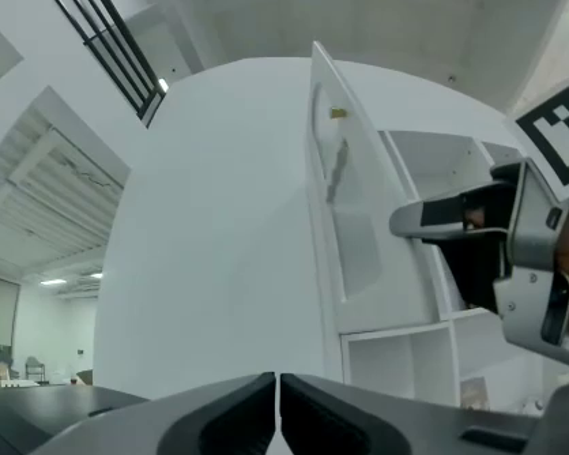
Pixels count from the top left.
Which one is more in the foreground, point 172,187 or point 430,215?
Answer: Point 430,215 is closer to the camera.
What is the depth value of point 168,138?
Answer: Approximately 53.3 inches.
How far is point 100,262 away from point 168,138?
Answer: 106.0 inches or so.
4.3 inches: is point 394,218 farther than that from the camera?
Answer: yes
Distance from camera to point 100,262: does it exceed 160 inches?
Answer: no
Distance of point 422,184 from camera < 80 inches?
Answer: yes
